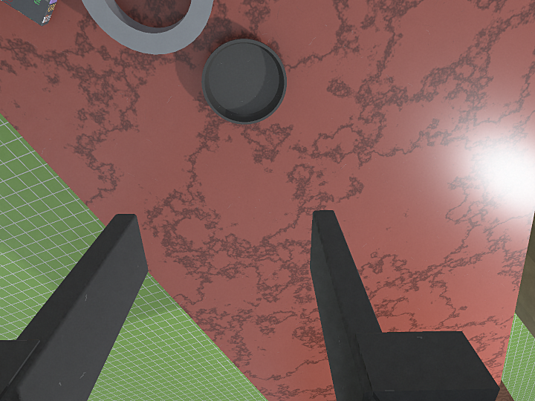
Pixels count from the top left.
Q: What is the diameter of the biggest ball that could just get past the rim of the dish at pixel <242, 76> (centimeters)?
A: about 8.1 centimeters
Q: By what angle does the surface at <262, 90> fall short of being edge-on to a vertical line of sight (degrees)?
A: about 90°
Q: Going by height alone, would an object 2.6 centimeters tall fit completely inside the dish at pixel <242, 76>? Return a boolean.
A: false
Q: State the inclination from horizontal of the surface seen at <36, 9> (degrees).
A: about 0°
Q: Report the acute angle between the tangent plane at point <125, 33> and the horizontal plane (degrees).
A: about 0°
